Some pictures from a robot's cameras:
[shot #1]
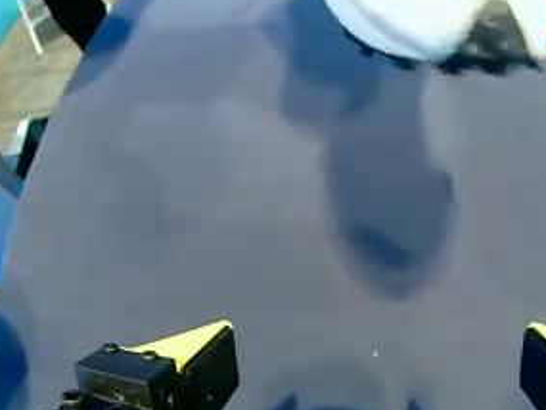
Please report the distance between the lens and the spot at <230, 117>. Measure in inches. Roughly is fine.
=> 16 inches
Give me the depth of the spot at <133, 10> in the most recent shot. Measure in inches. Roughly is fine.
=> 21 inches
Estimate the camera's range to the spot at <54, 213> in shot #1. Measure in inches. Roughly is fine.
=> 16 inches
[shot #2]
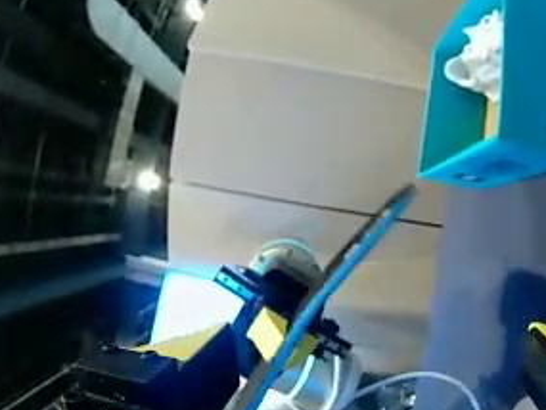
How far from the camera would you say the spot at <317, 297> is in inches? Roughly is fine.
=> 9 inches
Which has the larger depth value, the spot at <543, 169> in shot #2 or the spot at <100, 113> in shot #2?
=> the spot at <100, 113> in shot #2
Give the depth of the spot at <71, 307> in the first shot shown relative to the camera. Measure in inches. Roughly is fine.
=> 14 inches
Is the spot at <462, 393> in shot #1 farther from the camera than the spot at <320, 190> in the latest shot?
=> no
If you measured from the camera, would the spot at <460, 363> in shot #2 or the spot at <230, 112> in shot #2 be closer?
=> the spot at <460, 363> in shot #2
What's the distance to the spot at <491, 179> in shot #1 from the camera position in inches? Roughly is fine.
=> 13 inches
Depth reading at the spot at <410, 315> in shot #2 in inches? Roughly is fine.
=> 84 inches
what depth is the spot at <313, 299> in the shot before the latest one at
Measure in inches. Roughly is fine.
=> 13 inches
